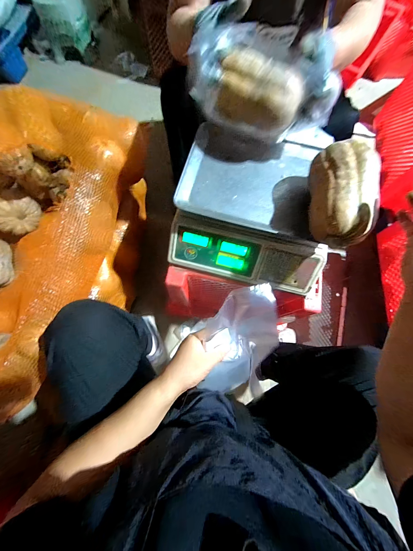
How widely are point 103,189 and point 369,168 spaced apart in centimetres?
55.5

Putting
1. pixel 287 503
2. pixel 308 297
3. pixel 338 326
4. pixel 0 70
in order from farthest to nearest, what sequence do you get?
1. pixel 0 70
2. pixel 338 326
3. pixel 308 297
4. pixel 287 503

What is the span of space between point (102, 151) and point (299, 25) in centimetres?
58.8

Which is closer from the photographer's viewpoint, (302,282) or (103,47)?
(302,282)

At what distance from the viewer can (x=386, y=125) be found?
913 mm

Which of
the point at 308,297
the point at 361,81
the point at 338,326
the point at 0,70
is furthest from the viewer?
the point at 361,81

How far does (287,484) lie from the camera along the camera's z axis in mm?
198

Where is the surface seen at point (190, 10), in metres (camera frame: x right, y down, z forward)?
(-0.036, -0.600, 0.450)

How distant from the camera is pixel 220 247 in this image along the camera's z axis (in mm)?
429

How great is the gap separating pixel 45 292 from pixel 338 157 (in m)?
0.614

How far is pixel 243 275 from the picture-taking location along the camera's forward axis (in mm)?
452

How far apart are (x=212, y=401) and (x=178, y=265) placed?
293 mm

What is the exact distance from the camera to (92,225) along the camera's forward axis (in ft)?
1.619

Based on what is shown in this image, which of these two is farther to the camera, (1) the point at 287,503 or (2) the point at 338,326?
(2) the point at 338,326

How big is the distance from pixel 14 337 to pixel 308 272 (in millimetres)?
628

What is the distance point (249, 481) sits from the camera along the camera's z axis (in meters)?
0.190

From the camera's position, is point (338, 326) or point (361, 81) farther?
point (361, 81)

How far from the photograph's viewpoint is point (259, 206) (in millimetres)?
404

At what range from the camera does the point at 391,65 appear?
1281 millimetres

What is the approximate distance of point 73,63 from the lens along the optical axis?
1260 mm

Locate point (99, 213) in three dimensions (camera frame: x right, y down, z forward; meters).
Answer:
(-0.277, -0.160, 0.512)

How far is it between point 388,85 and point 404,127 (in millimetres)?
687

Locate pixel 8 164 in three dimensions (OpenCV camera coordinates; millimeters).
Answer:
(-455, -254, 456)
